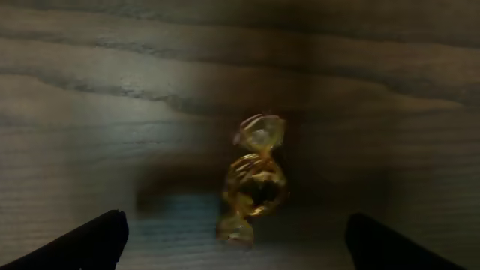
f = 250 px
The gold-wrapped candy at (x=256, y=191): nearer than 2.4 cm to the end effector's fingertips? yes
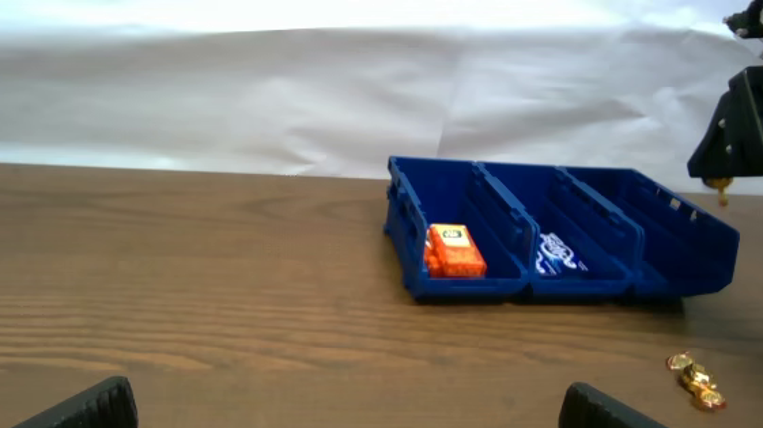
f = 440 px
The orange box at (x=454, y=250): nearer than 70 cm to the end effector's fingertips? yes
